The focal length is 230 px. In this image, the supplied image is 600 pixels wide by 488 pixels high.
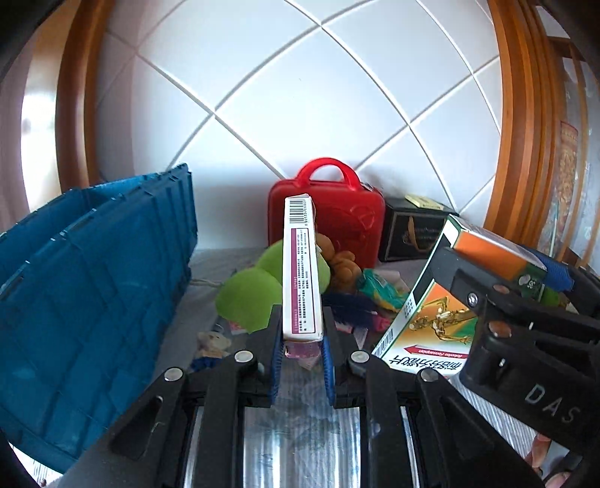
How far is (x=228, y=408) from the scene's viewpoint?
51 millimetres

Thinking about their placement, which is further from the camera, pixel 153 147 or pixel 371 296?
pixel 153 147

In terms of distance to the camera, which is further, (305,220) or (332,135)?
(332,135)

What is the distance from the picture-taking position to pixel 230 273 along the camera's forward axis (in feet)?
2.069

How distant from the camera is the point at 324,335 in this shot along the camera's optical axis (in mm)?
98

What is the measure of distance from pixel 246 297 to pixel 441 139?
0.791 metres

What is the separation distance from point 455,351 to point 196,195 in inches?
28.77

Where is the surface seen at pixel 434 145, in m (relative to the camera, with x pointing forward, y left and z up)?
(0.632, -0.466, 0.376)

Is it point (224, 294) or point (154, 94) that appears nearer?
point (224, 294)

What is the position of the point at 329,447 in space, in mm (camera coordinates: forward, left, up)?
(249, -45, -283)

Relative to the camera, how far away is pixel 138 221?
258 millimetres

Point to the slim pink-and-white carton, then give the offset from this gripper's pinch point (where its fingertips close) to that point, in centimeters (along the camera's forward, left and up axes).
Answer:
(301, 271), offset (-0.8, -0.2, 2.6)

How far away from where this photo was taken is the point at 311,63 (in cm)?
49.1

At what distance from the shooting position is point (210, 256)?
0.709 metres

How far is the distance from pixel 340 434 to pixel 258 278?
0.925 feet

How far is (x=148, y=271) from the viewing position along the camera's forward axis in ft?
0.926

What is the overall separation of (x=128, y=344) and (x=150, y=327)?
0.061 meters

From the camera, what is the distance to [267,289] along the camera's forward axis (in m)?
0.352

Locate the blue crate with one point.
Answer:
(89,286)
